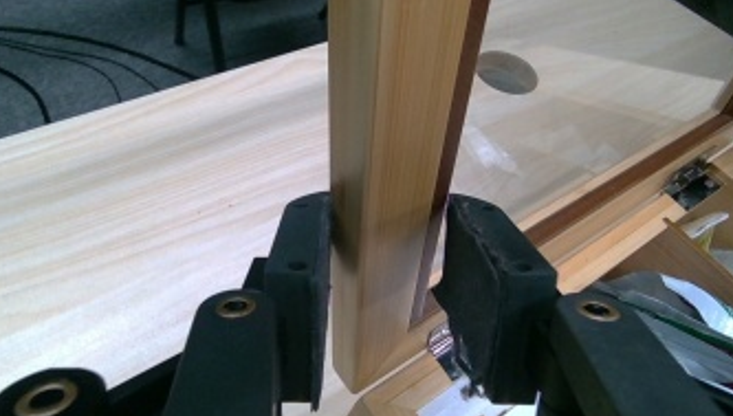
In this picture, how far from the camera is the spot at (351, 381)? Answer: 13.4 cm.
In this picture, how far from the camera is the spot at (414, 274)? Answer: 10.4 cm.
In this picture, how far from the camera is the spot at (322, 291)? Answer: 7.9 cm.
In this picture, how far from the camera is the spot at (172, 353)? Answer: 20.8 cm.
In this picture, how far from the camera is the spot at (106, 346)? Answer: 20.4 cm.
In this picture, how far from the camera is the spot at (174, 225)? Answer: 24.5 cm.
